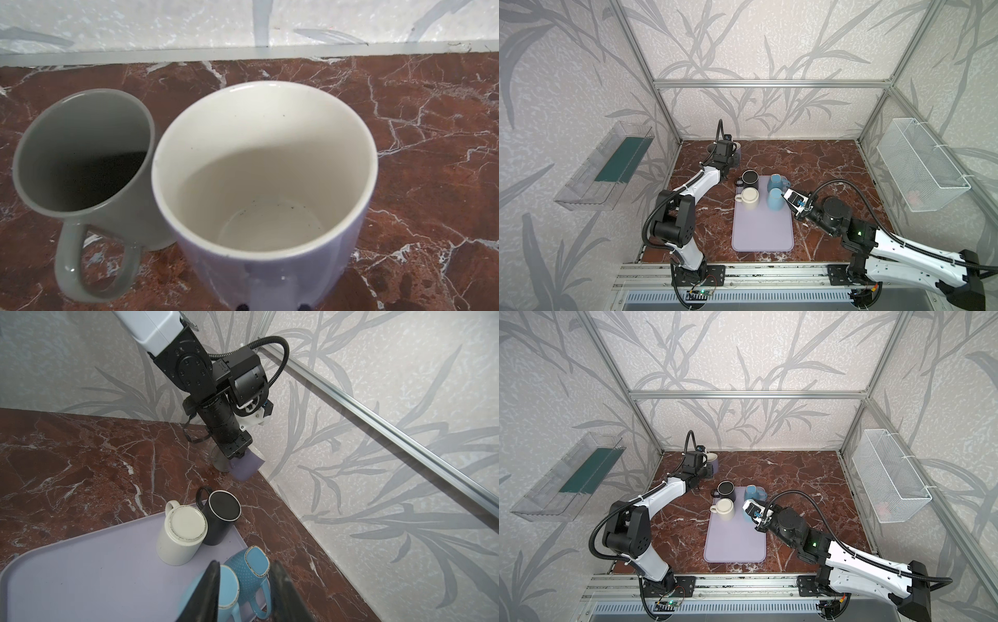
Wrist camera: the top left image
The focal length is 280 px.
Input: How much farther off is the point at (208,51) than the point at (385,211)? Tell me briefly.
Output: Something like 4.7 in.
Input: The matte grey mug @ (84,155) — depth? Answer in a sentence.
Output: It's about 8.7 in away.
Input: depth from camera for the point at (361,163)
Tell me briefly.
Output: Roughly 4.2 in from the viewpoint.
Input: What's the range from the camera to the point at (216,47)? Tell me briefly.
Output: Roughly 15.2 in.
Input: how far is the point at (385,211) from the matte grey mug @ (84,155) in real life
Tell me briefly.
Output: ~10.1 in
Input: Does the point at (39,135) lie farther from the camera than the point at (467,201)? Reply YES or NO.
Output: NO
Input: What's the as-the-crow-flies distance from the point at (467,201) to the point at (361,163)? Tell me briefly.
Output: Looks like 8.9 in.
